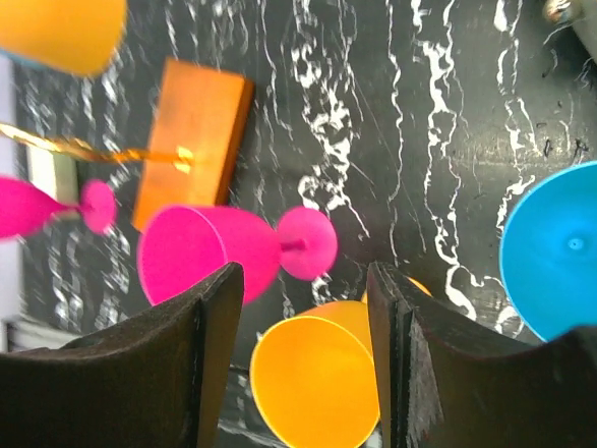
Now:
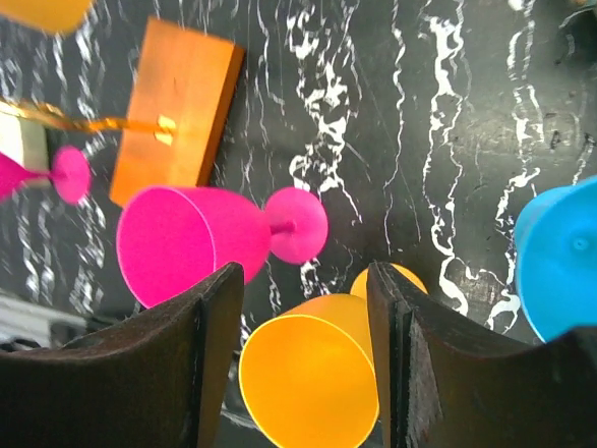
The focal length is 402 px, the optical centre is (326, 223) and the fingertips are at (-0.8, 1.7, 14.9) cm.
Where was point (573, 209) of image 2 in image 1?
[564, 209]
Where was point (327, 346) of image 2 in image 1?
[334, 347]
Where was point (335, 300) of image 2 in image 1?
[342, 306]
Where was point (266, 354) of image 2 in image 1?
[276, 355]
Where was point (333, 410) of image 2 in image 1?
[339, 411]
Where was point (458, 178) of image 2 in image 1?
[457, 189]
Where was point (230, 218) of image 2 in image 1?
[242, 233]
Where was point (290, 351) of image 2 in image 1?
[300, 355]
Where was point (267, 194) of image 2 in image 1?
[279, 215]
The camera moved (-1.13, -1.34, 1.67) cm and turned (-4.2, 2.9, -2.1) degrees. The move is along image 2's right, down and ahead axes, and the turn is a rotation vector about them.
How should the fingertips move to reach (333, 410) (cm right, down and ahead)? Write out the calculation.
In image 1: (339, 411)
Lens distortion: small
With the camera's turn undone = (339, 411) rotated by (4.2, -2.9, 2.1) degrees = (312, 376)
Parallax in y = 376 - 410 = -34 px
Pixels from centre = 376 - 223 = 153 px
Depth = (focal length * move down - pixels from centre * move ahead) / parallax = (402 * (-1.34) - 153 * 1.67) / (-34) = (-538.68 - 255.51) / (-34) = -794.19 / (-34) = 23.4 cm
Right of the camera = (x - centre x) * depth / focal length = (333 - 326) * 23.4 / 402 = 0.4 cm
Down from the camera = (y - centre y) * depth / focal length = (410 - 223) * 23.4 / 402 = 10.9 cm
From the fingertips = (right, down, depth) - fingertips = (0.4, 10.9, 23.4) - (-0.8, 1.7, 14.9) = (1.2, 9.2, 8.5) cm
Would closing now pinch that exact spot? no
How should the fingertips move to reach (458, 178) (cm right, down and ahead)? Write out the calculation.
In image 1: (457, 189)
Lens distortion: small
With the camera's turn undone = (457, 189) rotated by (4.2, -2.9, 2.1) degrees = (438, 164)
Parallax in x = 438 - 458 = -20 px
Pixels from centre = 438 - 326 = 112 px
Depth = (focal length * move right - pixels from centre * move ahead) / parallax = (402 * (-1.13) - 112 * 1.67) / (-20) = (-454.26 - 187.04) / (-20) = -641.3 / (-20) = 32.1 cm
Right of the camera = (x - centre x) * depth / focal length = (458 - 326) * 32.1 / 402 = 10.5 cm
Down from the camera = (y - centre y) * depth / focal length = (178 - 223) * 32.1 / 402 = -3.6 cm
From the fingertips = (right, down, depth) - fingertips = (10.5, -3.6, 32.1) - (-0.8, 1.7, 14.9) = (11.3, -5.3, 17.2) cm
Would closing now pinch that exact spot? no
